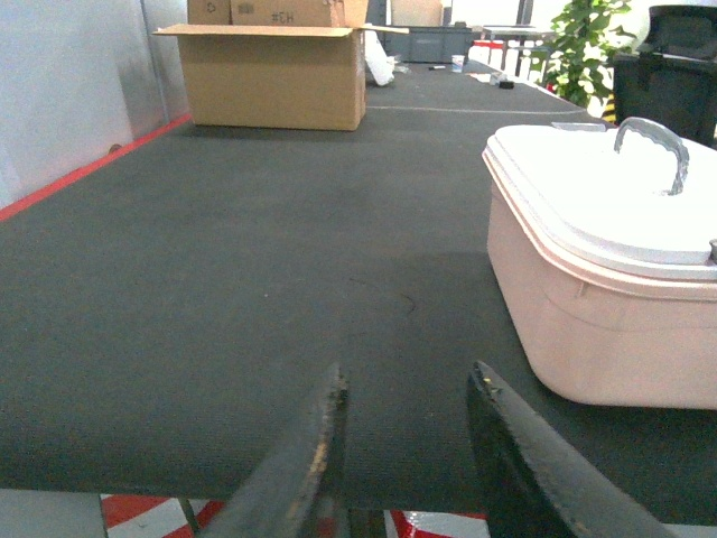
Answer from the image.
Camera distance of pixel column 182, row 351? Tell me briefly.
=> From the lens, pixel column 182, row 351 is about 43.8cm away.
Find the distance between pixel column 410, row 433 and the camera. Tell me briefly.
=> Along the camera's viewing axis, pixel column 410, row 433 is 36.5cm out.
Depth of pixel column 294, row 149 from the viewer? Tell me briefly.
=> Pixel column 294, row 149 sits 104.8cm from the camera.
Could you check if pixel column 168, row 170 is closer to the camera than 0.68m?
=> no
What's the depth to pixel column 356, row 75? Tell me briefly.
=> The range from the camera to pixel column 356, row 75 is 113.9cm.
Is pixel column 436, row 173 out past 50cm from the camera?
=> yes
